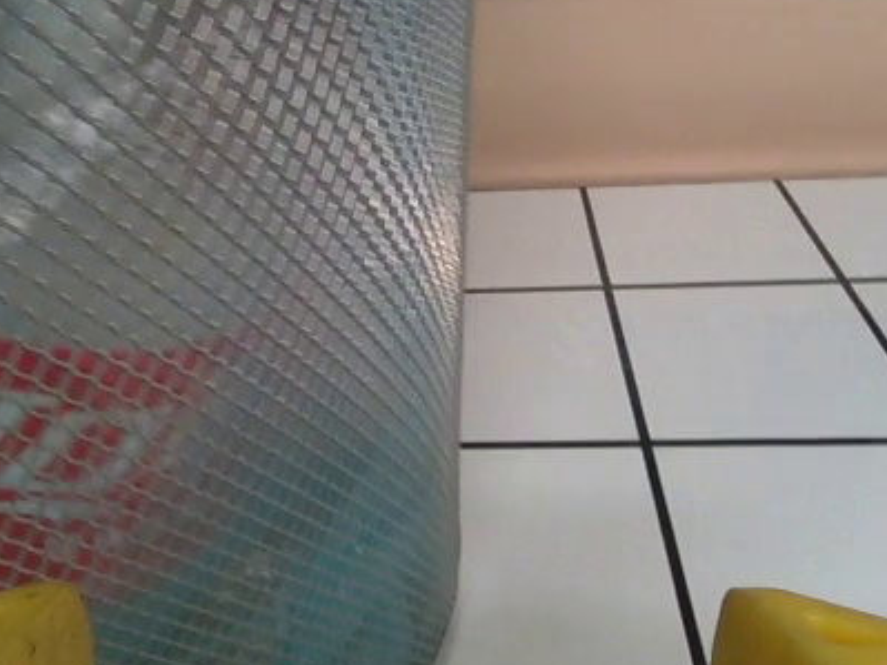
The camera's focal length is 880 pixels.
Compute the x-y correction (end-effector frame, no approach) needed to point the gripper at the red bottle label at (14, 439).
Go 48 mm to the left and 10 mm up.
